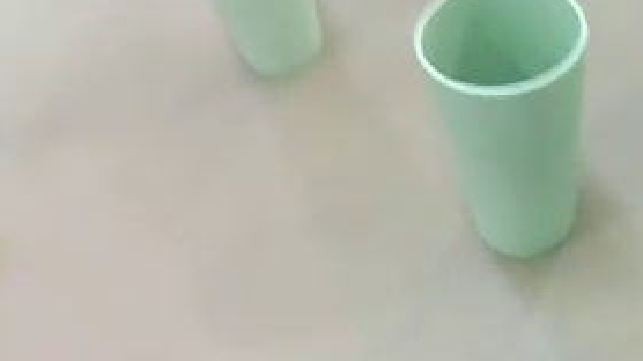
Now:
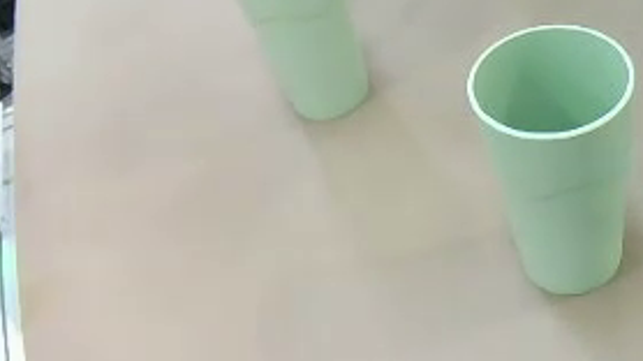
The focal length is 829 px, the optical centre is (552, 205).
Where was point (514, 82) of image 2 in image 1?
[463, 35]
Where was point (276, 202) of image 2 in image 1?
[226, 160]
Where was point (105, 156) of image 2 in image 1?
[56, 113]
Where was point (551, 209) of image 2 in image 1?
[500, 168]
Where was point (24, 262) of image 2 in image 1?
out of view
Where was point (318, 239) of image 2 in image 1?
[267, 197]
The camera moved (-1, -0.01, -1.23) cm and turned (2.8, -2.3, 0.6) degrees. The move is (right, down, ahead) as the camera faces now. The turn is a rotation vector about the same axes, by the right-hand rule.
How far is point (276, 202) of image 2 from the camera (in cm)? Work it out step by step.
In image 1: (226, 160)
Lens distortion: too large to triangulate
Estimated depth ≈ 61.6 cm
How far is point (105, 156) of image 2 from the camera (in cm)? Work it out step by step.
In image 1: (56, 113)
Lens distortion: too large to triangulate
Estimated depth ≈ 67.2 cm
